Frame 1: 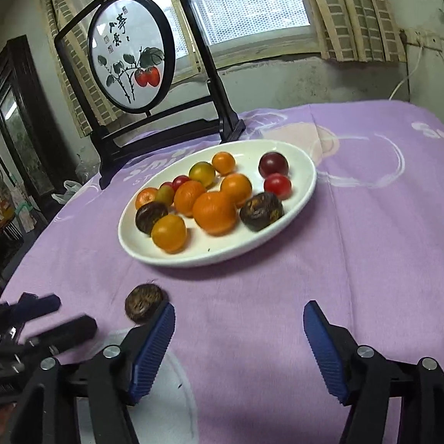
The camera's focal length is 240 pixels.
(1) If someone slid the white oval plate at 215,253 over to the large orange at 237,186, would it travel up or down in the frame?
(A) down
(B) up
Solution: (B) up
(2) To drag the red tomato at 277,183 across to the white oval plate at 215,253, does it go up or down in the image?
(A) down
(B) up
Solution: (A) down
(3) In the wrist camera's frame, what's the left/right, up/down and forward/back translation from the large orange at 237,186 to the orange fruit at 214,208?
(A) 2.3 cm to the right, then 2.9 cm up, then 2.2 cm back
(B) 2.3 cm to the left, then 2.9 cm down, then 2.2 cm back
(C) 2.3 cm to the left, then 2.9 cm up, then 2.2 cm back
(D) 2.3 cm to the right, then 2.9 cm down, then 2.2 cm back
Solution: (B) 2.3 cm to the left, then 2.9 cm down, then 2.2 cm back
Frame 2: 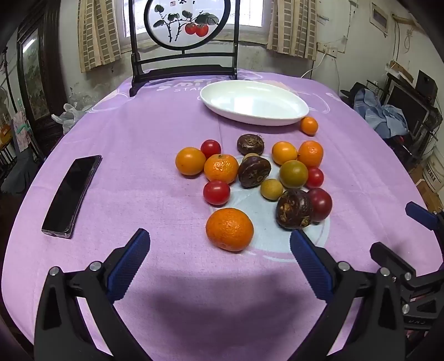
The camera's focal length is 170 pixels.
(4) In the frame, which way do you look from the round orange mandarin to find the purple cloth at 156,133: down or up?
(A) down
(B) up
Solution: (B) up
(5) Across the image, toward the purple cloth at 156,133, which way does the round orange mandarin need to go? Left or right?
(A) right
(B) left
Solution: (B) left
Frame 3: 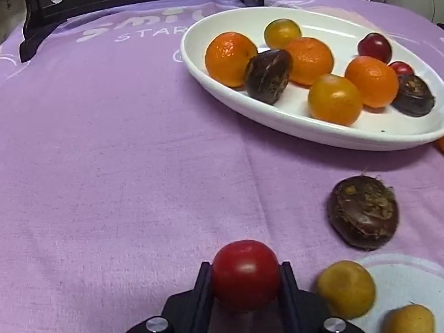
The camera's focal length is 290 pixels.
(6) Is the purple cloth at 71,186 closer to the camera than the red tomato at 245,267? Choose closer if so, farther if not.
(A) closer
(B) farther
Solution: (B) farther
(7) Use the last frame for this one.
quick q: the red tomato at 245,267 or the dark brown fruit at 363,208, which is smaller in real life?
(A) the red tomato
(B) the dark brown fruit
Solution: (A) the red tomato
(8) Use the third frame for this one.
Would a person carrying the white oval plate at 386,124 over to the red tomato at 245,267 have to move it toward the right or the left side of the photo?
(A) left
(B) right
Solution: (A) left
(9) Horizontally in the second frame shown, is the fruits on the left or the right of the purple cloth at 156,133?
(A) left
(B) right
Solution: (B) right
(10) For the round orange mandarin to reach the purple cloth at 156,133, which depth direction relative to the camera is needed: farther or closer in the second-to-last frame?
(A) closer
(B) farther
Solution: (B) farther
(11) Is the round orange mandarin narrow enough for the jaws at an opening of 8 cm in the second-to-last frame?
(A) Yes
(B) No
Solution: (A) Yes
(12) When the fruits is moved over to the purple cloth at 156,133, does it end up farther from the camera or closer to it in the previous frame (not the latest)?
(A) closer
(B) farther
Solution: (B) farther
